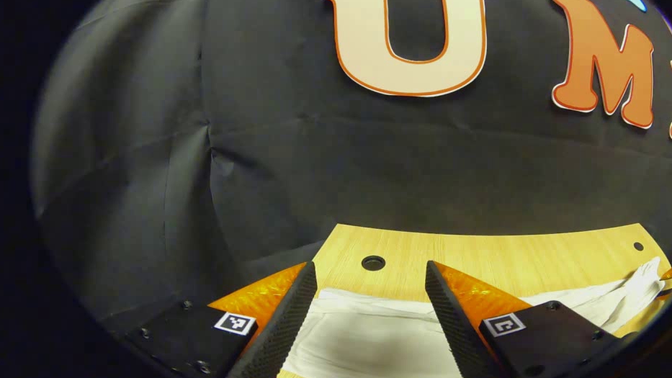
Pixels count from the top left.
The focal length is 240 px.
**Question:** Please report the distance between the lens and the black booth wall at <358, 149>.
Options: 1.607 metres | 0.365 metres | 0.174 metres | 0.766 metres
**Answer:** 0.365 metres

**Question:** the camera and point <478, 96> less than 0.6 metres apart?
Options: Yes | No
**Answer:** Yes

**Question:** Can you tell me which is farther away, point <194, 146> or point <477, 165>?
Options: point <194, 146> | point <477, 165>
**Answer:** point <194, 146>

**Question:** Find the distance between point <250, 50> and the camera.
Options: 0.080 metres | 0.159 metres | 0.633 metres | 0.317 metres
**Answer:** 0.317 metres

